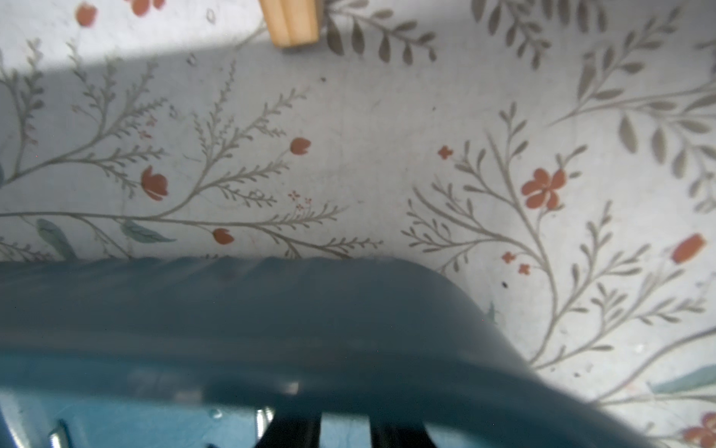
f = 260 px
measured distance point <232, 202> to point <198, 112> (centimetres):
3.2
point <433, 50> depth value (centimetres):
7.9
measured depth of point <551, 382> (centimetres):
9.9
estimated depth of point <498, 301> (centimetres):
9.5
point <377, 139> camera distance (centimetres):
8.7
estimated 3D distance, point <377, 139> to point <433, 50> (centimetres):
3.0
depth reading for point <198, 112> (centimetres):
9.1
